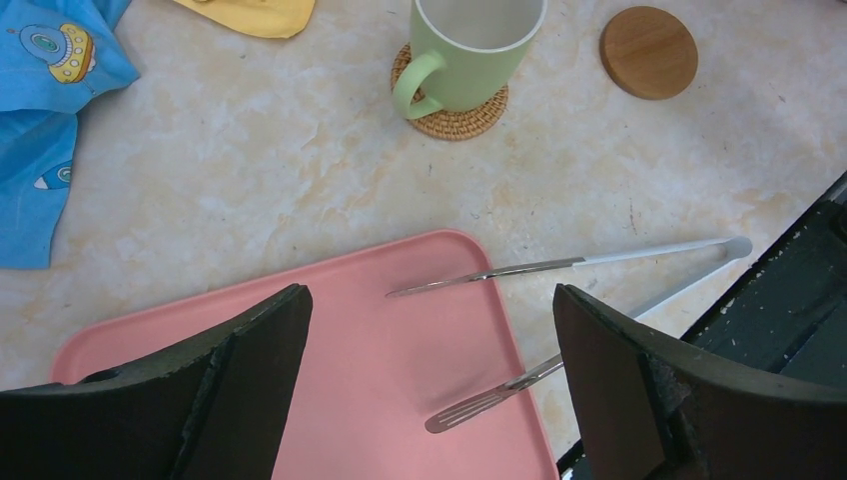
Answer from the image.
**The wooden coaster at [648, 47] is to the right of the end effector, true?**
Yes

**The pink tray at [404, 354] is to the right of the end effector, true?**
No

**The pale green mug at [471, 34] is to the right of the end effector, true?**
Yes

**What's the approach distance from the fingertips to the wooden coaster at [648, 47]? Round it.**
0.30 meters

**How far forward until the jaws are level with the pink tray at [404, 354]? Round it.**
0.06 meters

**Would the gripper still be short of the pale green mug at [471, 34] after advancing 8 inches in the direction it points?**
Yes

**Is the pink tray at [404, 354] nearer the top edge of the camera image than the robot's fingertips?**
No

